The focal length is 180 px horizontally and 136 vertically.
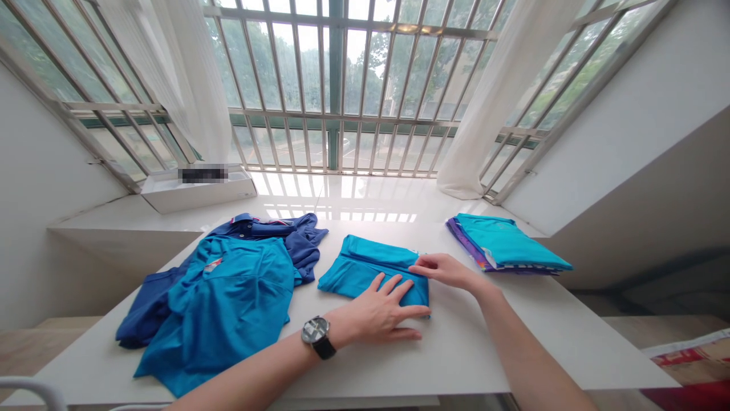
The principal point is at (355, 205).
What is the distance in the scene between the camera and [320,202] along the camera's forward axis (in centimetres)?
143.7

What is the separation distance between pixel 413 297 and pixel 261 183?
128.2 cm

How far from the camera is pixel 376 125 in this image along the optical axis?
0.968 meters

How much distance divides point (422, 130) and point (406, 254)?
0.932 m

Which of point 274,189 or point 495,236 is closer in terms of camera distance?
point 495,236

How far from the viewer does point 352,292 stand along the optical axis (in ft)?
1.174

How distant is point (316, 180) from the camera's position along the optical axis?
4.044ft

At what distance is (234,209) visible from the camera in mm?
820

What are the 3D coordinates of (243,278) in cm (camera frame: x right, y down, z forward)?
(-20.8, 18.0, 32.7)

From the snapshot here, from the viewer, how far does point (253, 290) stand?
0.316 metres

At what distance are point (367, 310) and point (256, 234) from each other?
1.226ft

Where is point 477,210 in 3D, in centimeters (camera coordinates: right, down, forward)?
(68.9, 4.3, 99.1)

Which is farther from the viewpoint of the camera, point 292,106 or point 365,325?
point 292,106

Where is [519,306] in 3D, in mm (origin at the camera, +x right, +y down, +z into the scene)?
(321, 261, 343)

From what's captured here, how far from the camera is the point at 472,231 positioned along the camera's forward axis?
1.589ft

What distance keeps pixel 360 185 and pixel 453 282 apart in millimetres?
1016

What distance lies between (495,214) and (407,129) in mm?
756

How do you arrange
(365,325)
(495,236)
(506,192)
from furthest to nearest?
(506,192)
(495,236)
(365,325)

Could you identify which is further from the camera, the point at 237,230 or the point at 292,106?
the point at 292,106

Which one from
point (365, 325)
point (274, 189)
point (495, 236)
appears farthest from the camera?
point (274, 189)

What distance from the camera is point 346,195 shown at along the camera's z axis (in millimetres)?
1334

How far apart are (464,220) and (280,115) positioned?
3.450 ft

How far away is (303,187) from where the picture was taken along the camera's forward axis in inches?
50.80
